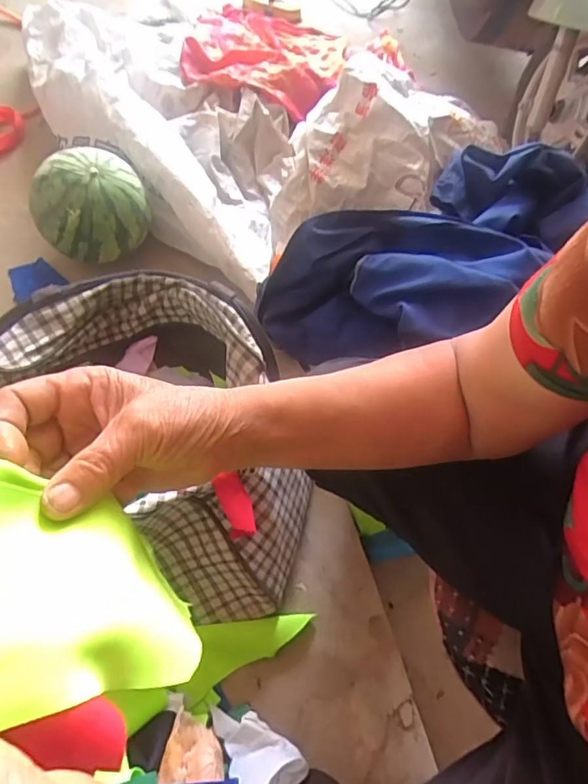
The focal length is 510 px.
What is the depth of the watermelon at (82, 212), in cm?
79.8
